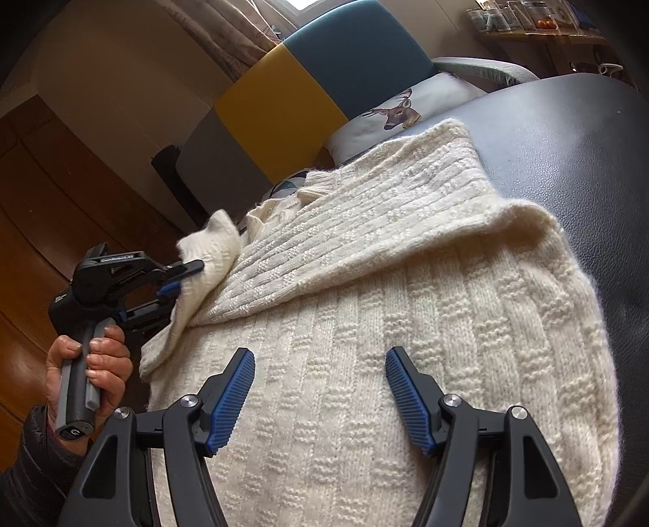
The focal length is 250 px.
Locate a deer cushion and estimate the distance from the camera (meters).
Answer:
(406, 110), 0.509 meters

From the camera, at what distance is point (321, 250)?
205mm

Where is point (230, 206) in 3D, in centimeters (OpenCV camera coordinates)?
(-39.8, -34.3, 102.7)

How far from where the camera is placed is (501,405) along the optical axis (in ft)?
0.224

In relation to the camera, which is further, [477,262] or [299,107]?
[299,107]

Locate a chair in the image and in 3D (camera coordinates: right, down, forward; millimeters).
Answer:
(325, 77), at (19, -687, 625)

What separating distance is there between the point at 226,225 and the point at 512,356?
325mm

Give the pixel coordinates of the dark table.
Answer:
(568,134)

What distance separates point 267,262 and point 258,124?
789 millimetres

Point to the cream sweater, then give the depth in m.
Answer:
(406, 308), 0.130 m

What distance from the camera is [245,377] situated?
0.107 metres

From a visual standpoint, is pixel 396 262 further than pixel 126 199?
No

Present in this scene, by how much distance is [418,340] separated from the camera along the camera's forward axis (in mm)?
113

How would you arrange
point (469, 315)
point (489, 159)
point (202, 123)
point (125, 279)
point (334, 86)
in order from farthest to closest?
point (202, 123) > point (334, 86) > point (125, 279) > point (489, 159) > point (469, 315)

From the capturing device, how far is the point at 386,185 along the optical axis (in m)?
0.201

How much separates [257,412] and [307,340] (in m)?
0.061

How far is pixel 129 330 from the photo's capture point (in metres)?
0.227

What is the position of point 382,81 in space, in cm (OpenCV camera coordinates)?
(20.7, -65.9, 59.9)

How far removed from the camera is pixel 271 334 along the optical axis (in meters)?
0.193

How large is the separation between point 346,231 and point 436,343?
0.124m

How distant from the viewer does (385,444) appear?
0.298 ft
